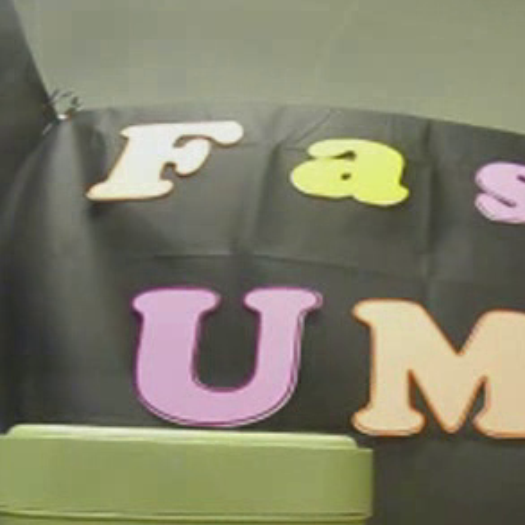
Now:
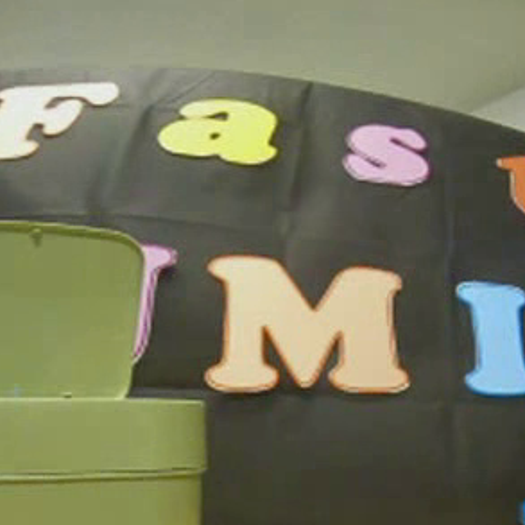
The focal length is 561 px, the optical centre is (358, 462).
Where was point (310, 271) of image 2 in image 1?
[453, 314]
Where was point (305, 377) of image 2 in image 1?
[451, 421]
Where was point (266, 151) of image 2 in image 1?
[398, 192]
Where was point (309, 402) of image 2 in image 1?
[456, 446]
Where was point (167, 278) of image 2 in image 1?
[313, 321]
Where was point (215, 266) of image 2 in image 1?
[360, 309]
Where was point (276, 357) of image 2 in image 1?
[422, 401]
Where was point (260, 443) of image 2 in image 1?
[407, 487]
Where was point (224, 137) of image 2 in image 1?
[355, 177]
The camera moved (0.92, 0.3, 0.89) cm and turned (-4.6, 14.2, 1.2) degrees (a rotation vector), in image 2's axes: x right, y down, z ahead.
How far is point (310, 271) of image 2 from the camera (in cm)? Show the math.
In image 1: (453, 314)
Lens distortion: too large to triangulate
Depth by eye ≈ 91.3 cm
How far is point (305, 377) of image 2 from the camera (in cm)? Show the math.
In image 1: (451, 421)
Lens distortion: too large to triangulate
Depth by eye ≈ 91.1 cm
